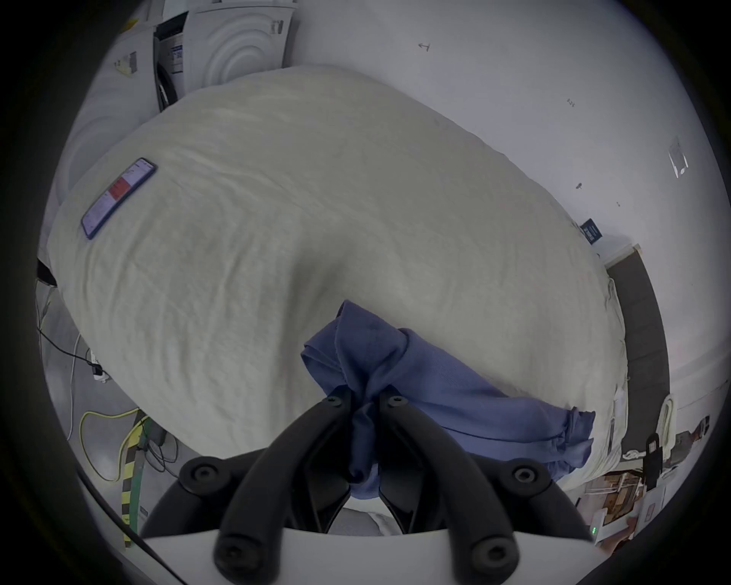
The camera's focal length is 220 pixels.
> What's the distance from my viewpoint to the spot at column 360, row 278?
approximately 23.7 cm
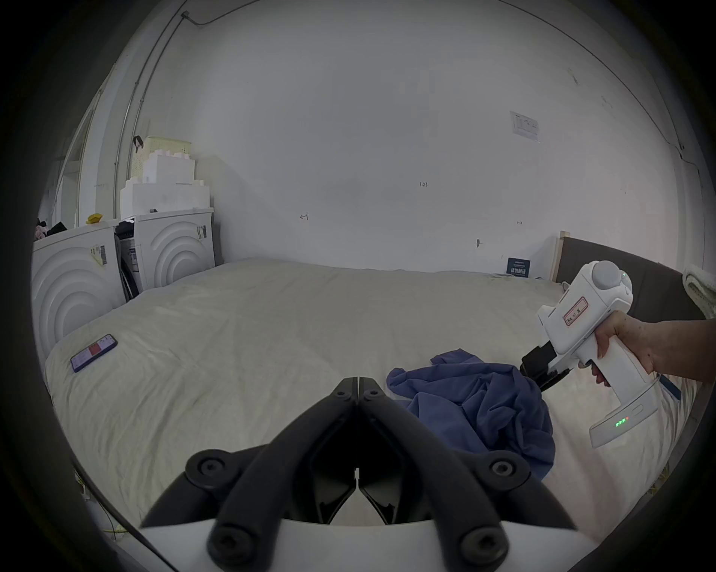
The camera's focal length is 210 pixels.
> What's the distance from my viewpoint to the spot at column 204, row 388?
approximately 26.1 cm
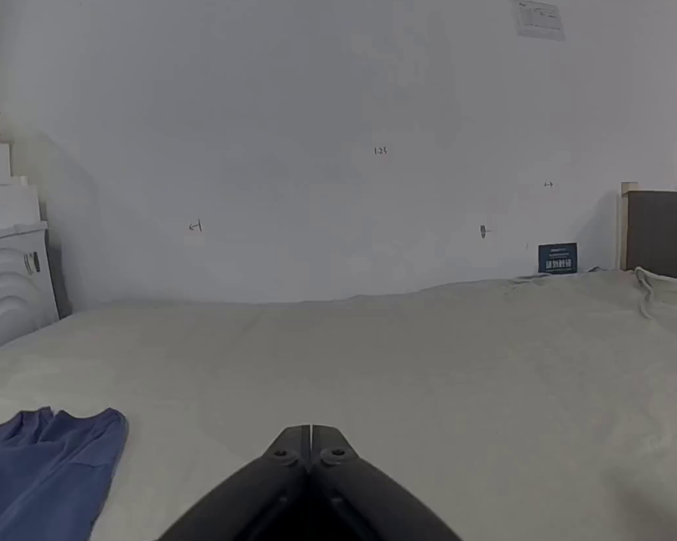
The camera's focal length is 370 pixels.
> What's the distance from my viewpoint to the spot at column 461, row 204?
approximately 118.2 cm
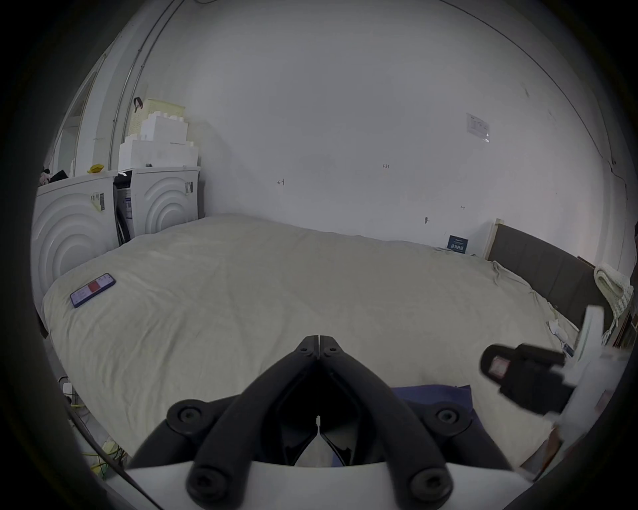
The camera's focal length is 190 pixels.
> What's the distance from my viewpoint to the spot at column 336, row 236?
approximately 103.0 cm
